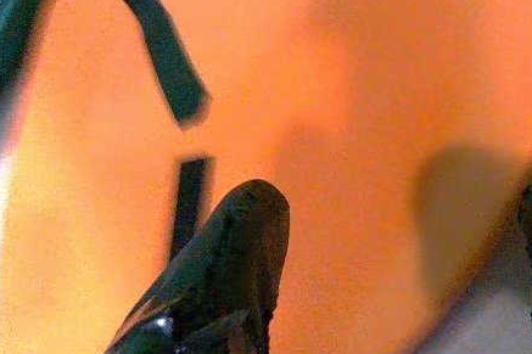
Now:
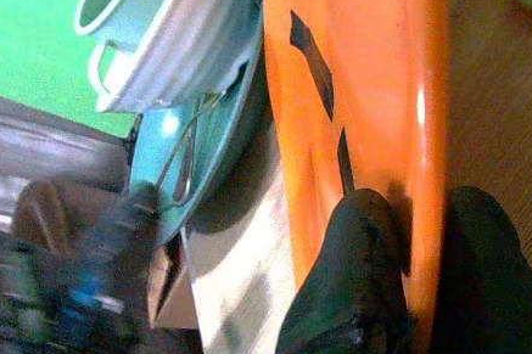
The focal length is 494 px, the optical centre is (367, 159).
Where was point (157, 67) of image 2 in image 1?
out of view
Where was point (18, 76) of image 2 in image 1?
out of view
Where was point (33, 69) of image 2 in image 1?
out of view
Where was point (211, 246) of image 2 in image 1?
out of view
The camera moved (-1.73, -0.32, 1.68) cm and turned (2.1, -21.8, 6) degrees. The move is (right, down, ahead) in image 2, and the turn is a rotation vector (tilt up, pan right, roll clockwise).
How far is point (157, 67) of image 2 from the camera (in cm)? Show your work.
Match in image 1: out of view, so can't triangulate
Depth by eye ≈ 25.4 cm
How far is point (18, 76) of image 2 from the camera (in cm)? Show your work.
Match in image 1: out of view, so can't triangulate
Depth by eye ≈ 53.4 cm
